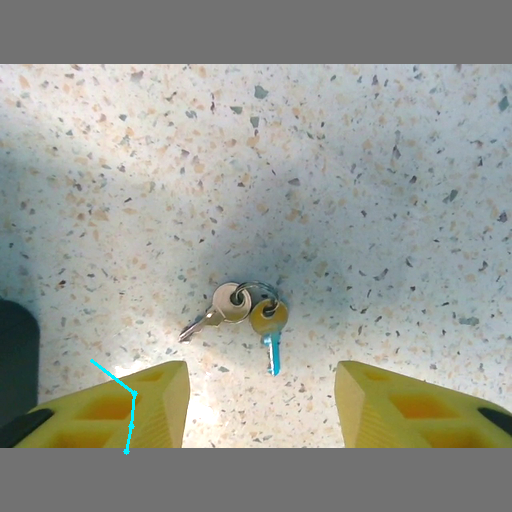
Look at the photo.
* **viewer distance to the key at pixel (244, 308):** 11 centimeters
